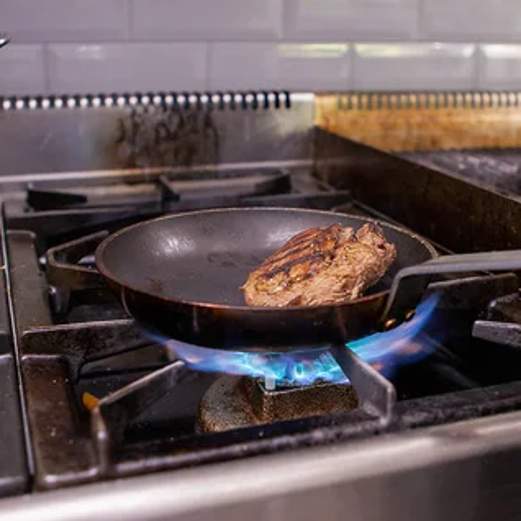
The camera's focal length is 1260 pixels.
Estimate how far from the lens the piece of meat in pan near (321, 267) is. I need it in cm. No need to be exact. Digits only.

77

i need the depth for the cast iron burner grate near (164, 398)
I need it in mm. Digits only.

778

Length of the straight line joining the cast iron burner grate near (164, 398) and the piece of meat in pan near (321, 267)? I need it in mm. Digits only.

127

